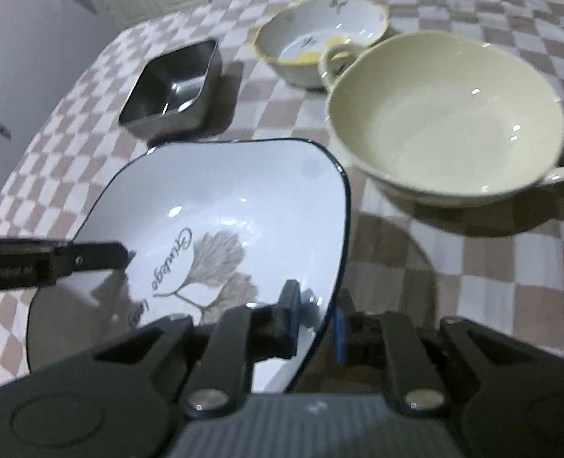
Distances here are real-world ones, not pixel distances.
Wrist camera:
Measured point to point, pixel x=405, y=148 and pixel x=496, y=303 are 14.6 centimetres apart.
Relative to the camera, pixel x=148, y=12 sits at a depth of 226.0 centimetres.
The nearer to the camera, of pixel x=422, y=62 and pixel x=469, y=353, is pixel x=469, y=353.
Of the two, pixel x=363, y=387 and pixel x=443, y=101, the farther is pixel x=443, y=101.
